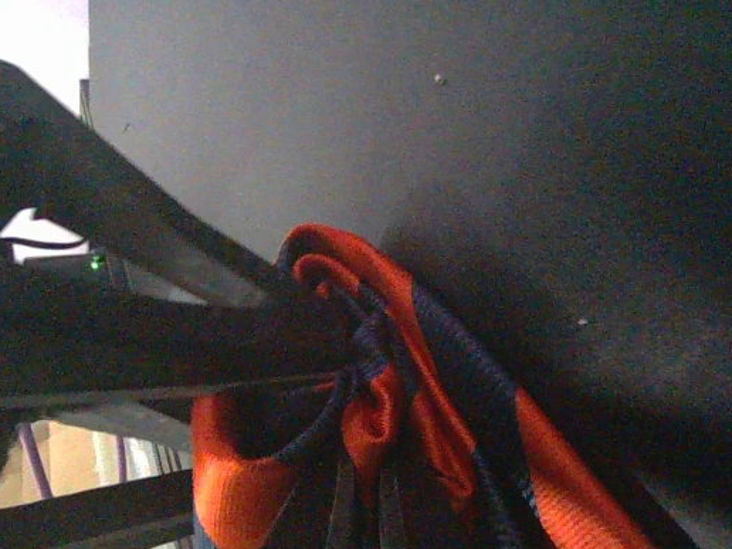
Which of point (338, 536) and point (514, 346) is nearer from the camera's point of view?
point (338, 536)

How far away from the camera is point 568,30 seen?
0.073 metres

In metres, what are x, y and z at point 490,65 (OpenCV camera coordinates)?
(0.019, -0.032, 0.085)

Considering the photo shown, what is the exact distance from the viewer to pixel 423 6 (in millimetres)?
98

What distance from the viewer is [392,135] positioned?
0.356 feet

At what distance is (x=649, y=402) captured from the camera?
0.068 meters

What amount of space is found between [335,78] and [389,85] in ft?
0.073

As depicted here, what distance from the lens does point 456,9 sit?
0.091m

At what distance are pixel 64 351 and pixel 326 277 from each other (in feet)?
0.167

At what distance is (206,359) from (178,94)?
203mm

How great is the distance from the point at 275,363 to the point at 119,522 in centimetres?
4.2

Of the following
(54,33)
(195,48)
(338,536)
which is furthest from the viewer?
(54,33)

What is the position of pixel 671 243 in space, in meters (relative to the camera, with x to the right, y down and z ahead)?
(0.035, -0.004, 0.064)

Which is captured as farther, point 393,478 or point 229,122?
point 229,122

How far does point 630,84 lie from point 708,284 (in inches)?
0.98

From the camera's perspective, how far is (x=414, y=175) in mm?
103

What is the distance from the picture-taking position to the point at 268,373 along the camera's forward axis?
0.288 ft

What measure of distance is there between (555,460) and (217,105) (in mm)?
171

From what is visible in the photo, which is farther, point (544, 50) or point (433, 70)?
point (433, 70)

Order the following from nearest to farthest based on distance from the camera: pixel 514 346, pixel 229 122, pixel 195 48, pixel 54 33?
pixel 514 346, pixel 229 122, pixel 195 48, pixel 54 33

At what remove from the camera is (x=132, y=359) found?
2.99 inches

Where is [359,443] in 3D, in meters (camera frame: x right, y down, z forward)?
(-0.001, 0.025, 0.082)

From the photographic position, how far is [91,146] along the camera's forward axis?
0.097m
